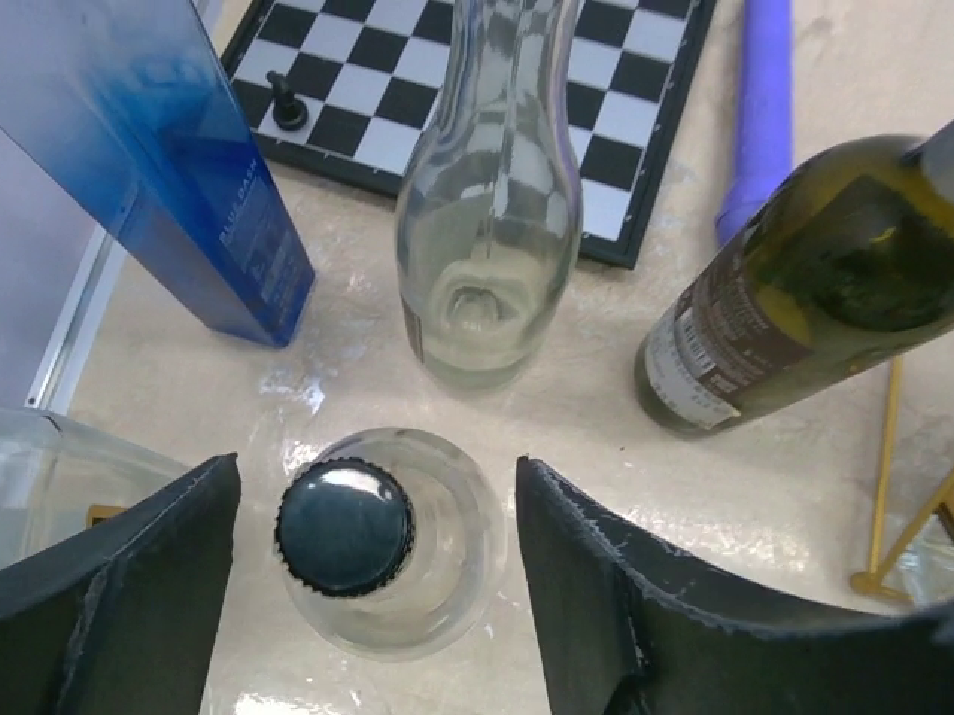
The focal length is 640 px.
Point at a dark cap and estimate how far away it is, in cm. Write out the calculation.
Position in the image: (345, 526)
Edge pixels: (344, 458), (344, 598)
Size in pixels = 598 - 458 = 140 px
Real size ≈ 2.7 cm
Distance = focal length × real size / size in pixels = 640 × 2.7 / 140 = 12.3 cm
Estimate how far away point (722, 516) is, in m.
0.36
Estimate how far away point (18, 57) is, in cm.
17.7
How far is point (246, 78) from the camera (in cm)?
44.7
